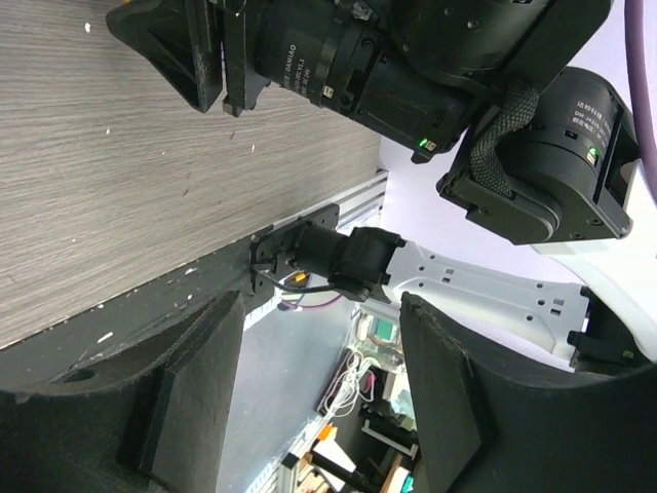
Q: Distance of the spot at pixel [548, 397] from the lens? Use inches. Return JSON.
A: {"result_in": 2.0}
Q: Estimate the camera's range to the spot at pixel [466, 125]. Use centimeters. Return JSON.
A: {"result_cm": 19.0}
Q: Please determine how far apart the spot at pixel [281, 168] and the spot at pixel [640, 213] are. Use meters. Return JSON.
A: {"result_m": 0.344}
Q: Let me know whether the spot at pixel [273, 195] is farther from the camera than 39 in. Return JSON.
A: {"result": false}
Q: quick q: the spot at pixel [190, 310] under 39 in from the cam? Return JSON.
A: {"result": true}
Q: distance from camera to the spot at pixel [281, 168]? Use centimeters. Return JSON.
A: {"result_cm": 46.5}
